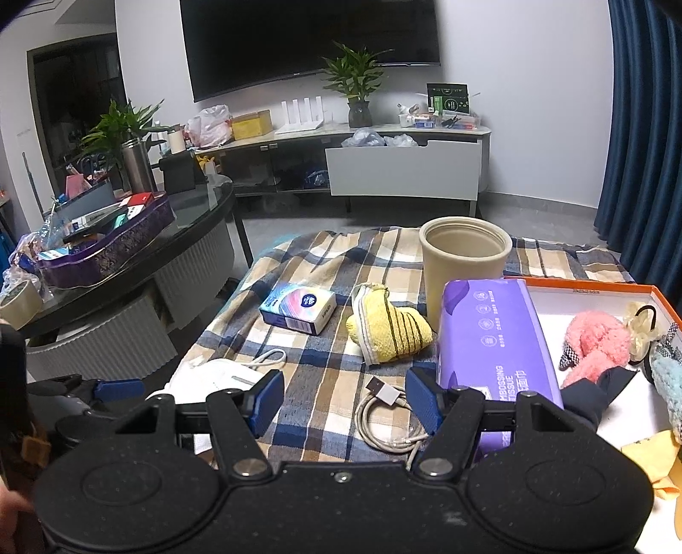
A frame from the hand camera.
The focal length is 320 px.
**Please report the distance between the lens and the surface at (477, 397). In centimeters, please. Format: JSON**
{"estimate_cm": 8.6}

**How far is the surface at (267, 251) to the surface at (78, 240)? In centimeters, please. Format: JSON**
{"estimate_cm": 32.9}

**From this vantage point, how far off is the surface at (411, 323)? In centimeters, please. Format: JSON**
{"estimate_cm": 27.4}

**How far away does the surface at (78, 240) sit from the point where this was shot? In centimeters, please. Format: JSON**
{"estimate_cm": 36.6}

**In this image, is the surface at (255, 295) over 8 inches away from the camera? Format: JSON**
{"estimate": true}

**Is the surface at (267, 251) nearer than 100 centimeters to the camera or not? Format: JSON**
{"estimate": true}

